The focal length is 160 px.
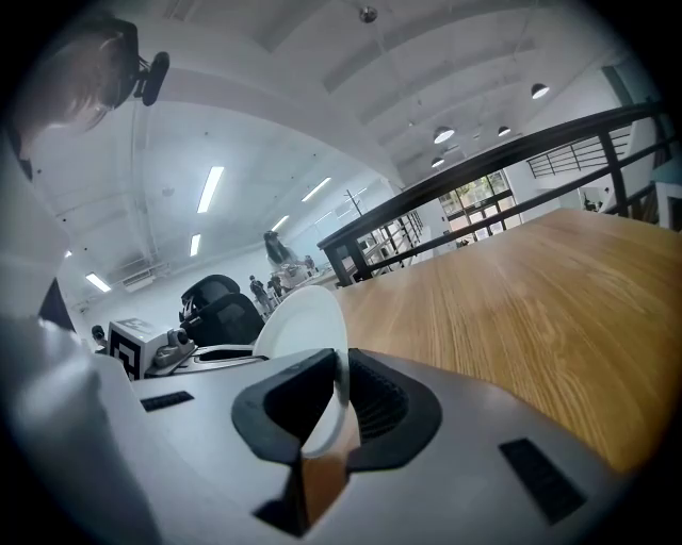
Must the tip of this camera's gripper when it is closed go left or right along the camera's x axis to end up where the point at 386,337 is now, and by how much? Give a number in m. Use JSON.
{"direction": "right", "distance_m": 0.091}

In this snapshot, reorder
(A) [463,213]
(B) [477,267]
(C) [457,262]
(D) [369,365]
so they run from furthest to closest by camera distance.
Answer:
1. (A) [463,213]
2. (C) [457,262]
3. (B) [477,267]
4. (D) [369,365]

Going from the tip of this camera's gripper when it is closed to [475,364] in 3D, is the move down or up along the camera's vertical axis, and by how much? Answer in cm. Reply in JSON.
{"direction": "down", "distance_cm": 5.0}

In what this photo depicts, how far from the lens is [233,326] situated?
616 mm

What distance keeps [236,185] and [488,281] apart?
4.66 m

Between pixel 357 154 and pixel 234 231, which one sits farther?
pixel 234 231

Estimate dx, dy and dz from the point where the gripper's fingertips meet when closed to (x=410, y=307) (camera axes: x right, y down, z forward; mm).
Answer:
(159, 25, 212)

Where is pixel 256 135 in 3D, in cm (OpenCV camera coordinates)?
(-159.0, -260.1, 234.6)

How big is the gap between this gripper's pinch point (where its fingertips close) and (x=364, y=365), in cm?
3.1

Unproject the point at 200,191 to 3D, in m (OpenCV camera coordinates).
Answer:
(-3.076, -1.775, 2.704)

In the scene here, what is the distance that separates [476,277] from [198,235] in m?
4.72

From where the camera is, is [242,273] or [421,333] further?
[242,273]

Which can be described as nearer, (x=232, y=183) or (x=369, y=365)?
(x=369, y=365)

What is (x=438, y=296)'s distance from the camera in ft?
0.97

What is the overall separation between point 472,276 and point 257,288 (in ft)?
17.58

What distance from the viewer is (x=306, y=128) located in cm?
128.5

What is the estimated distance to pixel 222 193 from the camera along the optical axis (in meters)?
3.20

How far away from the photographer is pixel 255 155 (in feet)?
9.28

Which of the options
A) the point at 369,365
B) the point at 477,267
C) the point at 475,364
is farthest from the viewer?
the point at 477,267

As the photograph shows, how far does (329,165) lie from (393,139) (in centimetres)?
221.5

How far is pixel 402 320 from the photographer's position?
0.29m

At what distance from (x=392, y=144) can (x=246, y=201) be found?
4933 millimetres

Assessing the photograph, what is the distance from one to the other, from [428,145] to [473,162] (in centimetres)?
684.2

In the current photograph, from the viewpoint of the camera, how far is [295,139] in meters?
3.04

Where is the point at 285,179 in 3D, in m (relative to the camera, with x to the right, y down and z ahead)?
(-1.575, -2.672, 4.204)

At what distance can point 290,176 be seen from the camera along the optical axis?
4.21 m

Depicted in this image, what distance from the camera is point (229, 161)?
8.301 ft
